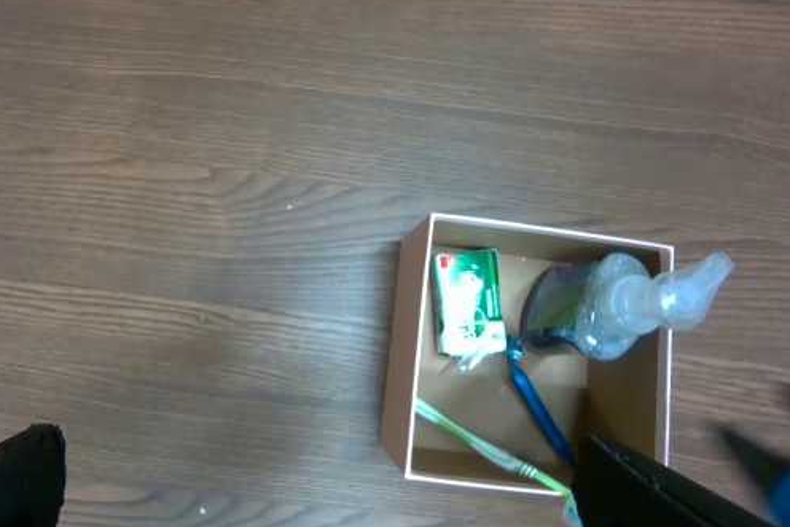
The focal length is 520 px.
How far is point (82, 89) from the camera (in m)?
0.473
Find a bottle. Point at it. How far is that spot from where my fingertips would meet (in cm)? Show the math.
Where the fingertips would meet: at (321, 452), depth ≈ 9.5 cm
Bottle: at (598, 304), depth ≈ 36.3 cm
Forward = object depth - fingertip depth = 36.3 - 9.5 = 26.8 cm
Right of the fingertips ≈ 19.3 cm
Down from the fingertips ≈ -0.9 cm
Straight-line distance = sqrt(forward^2 + right^2 + down^2) = sqrt(26.8^2 + 19.3^2 + (-0.9)^2) = 33.0 cm
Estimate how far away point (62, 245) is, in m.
0.452
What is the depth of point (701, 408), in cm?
46.8
